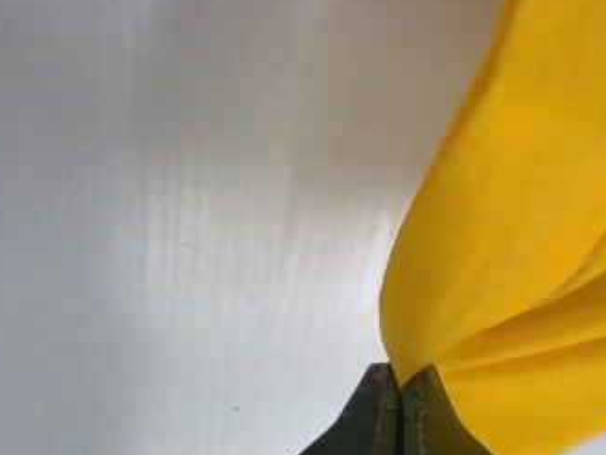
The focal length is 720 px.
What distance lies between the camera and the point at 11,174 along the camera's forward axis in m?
0.19

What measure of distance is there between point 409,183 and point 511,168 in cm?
3.0

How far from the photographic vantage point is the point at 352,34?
19.0cm

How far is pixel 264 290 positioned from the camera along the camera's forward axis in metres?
0.22

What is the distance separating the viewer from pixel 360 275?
0.22 metres

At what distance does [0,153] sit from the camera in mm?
186

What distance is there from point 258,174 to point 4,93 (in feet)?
0.21

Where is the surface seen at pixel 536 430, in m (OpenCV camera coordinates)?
(0.083, 0.072, 0.244)

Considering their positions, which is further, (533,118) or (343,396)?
(343,396)

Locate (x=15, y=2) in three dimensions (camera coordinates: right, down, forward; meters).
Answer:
(-0.063, -0.050, 0.173)

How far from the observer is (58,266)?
0.20 meters

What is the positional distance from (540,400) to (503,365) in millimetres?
26

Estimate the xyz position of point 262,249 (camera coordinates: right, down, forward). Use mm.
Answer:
(-11, 7, 211)

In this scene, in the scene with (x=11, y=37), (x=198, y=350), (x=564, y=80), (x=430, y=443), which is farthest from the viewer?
(x=198, y=350)

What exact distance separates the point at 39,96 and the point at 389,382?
0.11 metres

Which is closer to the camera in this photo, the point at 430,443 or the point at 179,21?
the point at 430,443

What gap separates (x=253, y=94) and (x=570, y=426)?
0.531ft

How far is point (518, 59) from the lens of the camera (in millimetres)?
195

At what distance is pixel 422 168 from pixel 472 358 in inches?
2.38

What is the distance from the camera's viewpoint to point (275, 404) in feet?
0.77

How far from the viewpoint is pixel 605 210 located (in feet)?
0.69

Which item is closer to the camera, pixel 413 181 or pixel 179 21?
pixel 179 21

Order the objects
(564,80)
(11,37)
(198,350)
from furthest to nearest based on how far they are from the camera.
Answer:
1. (198,350)
2. (564,80)
3. (11,37)
